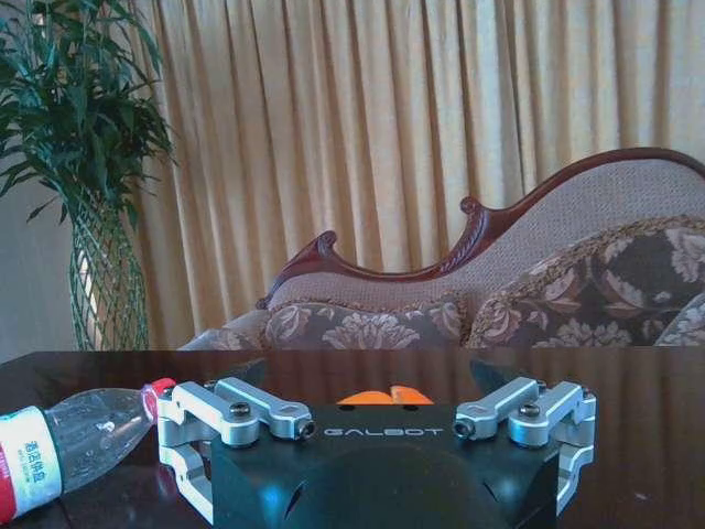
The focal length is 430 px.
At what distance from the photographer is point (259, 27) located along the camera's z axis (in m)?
2.226

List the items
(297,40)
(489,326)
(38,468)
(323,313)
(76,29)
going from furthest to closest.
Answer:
(297,40), (76,29), (323,313), (489,326), (38,468)

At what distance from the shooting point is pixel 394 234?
218.7cm

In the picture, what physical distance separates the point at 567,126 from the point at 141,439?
84.89 inches

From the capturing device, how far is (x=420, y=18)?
2.011m

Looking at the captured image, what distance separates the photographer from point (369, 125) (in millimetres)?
2155

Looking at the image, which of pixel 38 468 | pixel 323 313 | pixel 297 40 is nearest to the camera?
pixel 38 468

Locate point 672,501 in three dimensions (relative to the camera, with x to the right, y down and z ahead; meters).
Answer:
(0.168, 0.122, 0.222)

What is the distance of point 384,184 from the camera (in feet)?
7.109

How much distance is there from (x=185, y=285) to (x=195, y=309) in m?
0.153

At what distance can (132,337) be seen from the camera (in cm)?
204.1

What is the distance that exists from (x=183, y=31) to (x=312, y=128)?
911mm

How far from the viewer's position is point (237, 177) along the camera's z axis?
2.396 m

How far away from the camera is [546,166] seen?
199.2 cm

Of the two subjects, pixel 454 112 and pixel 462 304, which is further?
pixel 454 112

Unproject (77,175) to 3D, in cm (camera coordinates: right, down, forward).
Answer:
(-111.5, -37.6, 176.2)

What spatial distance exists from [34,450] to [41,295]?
268.0 centimetres

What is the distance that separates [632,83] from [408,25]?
3.373 ft

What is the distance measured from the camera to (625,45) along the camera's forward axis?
1.843 m

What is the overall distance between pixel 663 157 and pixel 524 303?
689mm

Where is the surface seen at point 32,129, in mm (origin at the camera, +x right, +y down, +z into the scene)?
(-1233, -537, 1668)

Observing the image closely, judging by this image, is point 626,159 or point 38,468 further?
point 626,159

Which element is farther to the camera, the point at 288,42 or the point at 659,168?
the point at 288,42
